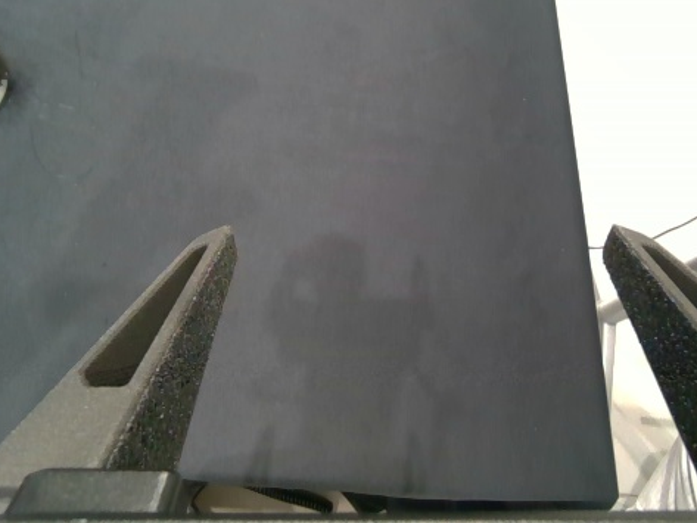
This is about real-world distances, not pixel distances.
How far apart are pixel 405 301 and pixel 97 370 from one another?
324mm

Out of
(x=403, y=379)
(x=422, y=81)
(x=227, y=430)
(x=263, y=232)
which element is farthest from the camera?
(x=422, y=81)

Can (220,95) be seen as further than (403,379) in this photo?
Yes

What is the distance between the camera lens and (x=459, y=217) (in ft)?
1.416

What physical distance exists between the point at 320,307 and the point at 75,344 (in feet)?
0.581

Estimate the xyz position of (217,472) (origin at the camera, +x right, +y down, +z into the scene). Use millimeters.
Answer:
(-89, 144, 330)

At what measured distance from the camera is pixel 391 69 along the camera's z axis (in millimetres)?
493

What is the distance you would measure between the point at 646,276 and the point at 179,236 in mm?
357

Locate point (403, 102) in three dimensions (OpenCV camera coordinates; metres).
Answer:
(0.055, -0.160, 0.478)

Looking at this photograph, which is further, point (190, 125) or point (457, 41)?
point (457, 41)

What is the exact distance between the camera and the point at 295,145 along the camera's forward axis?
17.41 inches

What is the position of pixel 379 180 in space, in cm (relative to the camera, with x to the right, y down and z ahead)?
(2.9, -7.4, 43.8)

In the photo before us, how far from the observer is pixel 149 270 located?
1.245 feet

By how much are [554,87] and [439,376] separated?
35.1 cm

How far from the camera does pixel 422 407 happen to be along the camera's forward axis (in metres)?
0.362

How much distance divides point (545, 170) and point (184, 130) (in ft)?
1.129

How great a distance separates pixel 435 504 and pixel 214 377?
0.186 meters

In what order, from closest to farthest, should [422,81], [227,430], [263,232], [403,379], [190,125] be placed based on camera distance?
1. [227,430]
2. [403,379]
3. [263,232]
4. [190,125]
5. [422,81]

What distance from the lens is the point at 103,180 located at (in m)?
0.406

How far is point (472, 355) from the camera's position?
0.382 m

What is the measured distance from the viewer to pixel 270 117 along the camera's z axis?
0.452 m

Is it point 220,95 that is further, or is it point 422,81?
point 422,81

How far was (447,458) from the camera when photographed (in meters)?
0.349
